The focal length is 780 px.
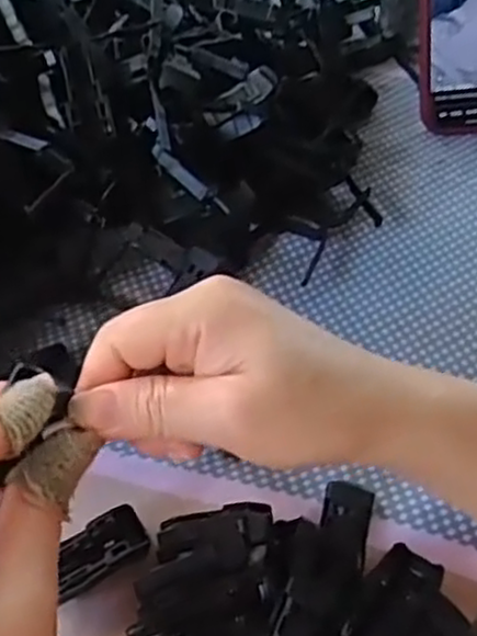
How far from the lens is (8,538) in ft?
0.755

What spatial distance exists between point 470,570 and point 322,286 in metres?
0.157

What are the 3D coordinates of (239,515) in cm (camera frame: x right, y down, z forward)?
(0.0, 7.8, 30.8)

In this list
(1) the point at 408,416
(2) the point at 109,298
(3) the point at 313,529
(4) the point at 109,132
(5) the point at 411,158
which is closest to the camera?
(1) the point at 408,416

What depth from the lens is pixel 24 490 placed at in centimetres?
23.7

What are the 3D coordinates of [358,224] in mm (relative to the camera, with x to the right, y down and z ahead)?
(66, -52, 435)

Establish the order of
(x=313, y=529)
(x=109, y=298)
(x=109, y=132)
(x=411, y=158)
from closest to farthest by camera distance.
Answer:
(x=313, y=529) → (x=109, y=132) → (x=109, y=298) → (x=411, y=158)

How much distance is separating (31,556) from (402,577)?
140 millimetres

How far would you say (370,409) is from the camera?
0.829ft

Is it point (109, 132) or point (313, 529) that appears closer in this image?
point (313, 529)

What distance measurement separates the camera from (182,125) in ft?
1.296

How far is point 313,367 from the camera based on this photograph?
24.6 cm

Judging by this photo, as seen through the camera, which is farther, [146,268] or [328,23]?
[328,23]

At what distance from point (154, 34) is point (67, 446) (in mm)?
224

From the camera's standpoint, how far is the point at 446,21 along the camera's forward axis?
1.503ft

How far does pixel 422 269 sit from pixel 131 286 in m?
0.154

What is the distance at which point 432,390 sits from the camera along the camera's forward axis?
0.266m

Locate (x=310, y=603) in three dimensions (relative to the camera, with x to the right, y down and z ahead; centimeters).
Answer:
(2.6, 10.3, 28.1)

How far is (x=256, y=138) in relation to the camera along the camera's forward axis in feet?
1.355

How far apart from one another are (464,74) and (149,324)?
0.312 m

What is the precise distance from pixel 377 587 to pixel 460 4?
13.22 inches

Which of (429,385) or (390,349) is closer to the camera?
(429,385)

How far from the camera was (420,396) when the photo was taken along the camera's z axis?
263 mm
